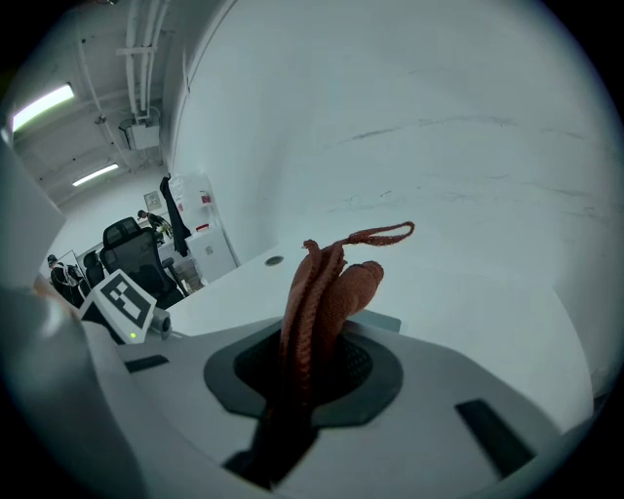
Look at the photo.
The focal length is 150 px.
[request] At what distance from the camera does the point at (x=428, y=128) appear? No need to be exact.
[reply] 7 inches
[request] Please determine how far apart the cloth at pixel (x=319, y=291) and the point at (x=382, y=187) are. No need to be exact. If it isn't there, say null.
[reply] 12 inches
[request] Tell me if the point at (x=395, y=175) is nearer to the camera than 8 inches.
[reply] nope
